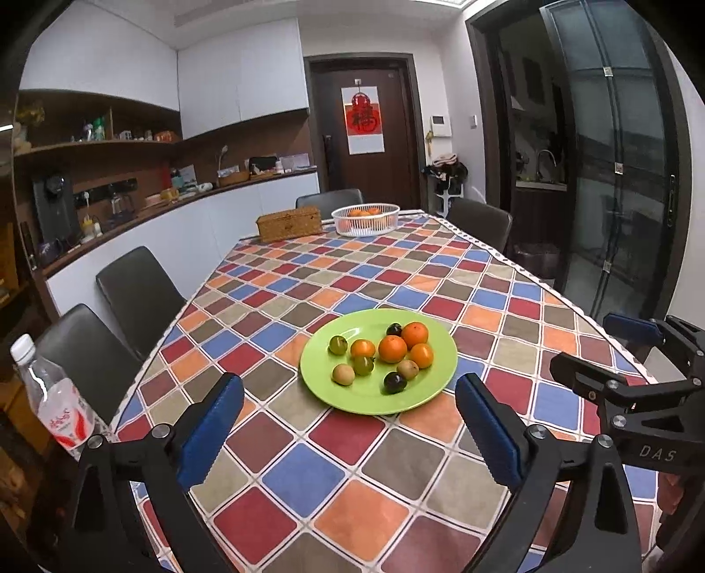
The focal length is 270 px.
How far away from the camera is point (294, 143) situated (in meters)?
1.933

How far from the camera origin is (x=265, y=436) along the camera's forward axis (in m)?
0.281

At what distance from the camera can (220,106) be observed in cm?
146.6

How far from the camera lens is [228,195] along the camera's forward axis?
181.3 cm

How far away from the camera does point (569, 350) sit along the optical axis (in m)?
0.322

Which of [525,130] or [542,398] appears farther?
[525,130]

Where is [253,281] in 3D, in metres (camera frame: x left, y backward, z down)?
(0.257, -0.696, -0.049)

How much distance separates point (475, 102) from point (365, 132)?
1032 millimetres

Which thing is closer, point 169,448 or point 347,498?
point 169,448

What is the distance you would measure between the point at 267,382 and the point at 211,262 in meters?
1.730

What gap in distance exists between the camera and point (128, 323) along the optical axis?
2.473 feet

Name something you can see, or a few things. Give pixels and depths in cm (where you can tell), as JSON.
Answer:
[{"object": "woven box", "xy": [289, 224], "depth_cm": 99.8}, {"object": "green plate", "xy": [344, 399], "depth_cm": 30.5}, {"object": "water bottle", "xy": [53, 397]}, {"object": "white wire basket", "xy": [365, 219]}]

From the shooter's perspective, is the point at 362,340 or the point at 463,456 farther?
the point at 362,340

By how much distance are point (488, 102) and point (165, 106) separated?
2.297 m

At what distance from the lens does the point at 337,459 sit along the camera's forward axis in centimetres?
25.0

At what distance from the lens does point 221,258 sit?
2004 millimetres

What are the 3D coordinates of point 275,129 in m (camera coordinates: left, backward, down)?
(0.610, -1.852, -1.395)

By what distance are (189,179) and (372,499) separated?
100.00 inches
